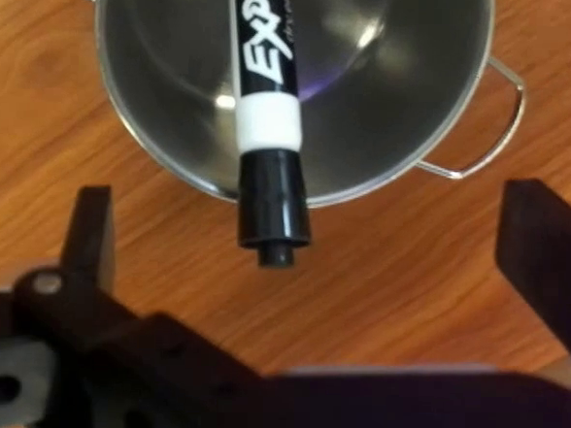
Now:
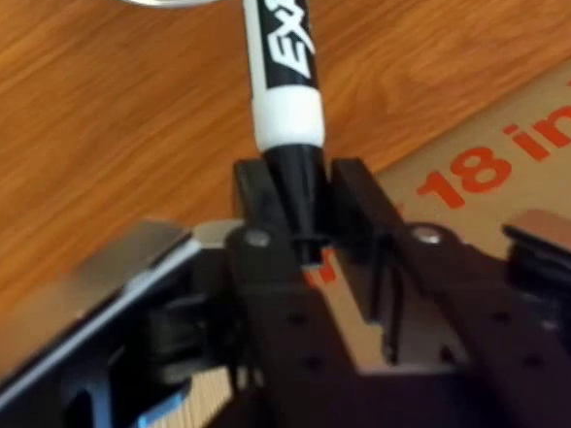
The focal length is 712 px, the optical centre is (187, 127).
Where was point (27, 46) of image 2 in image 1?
hidden
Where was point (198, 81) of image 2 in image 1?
[312, 260]
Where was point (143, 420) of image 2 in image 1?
on the gripper
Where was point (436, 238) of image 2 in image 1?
on the gripper
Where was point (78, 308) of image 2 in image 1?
on the gripper
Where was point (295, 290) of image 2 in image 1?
on the gripper
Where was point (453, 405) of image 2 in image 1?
on the gripper
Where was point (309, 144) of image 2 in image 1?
moved
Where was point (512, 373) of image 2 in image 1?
on the gripper
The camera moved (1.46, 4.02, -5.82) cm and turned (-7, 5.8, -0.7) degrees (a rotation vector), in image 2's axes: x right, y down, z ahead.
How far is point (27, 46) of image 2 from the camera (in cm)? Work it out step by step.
Same point in image 1: hidden, so can't triangulate
Estimated depth ≈ 32.7 cm
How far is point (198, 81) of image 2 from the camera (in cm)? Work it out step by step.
Same point in image 1: (312, 260)
Lens distortion: small
With the camera's turn undone = (312, 260) rotated by (7, -5.8, 0.7) degrees = (236, 171)
Disparity in y = 171 − 81 = 90 px
Pixels from centre = 171 − 127 = 44 px
Depth = (focal length × move down − pixels from centre × move ahead) ÷ disparity = (712 × 4.02 − 44 × (-5.82)) ÷ 90 = (2862.24 − (-256.08)) ÷ 90 = 3118.32 ÷ 90 = 34.6 cm
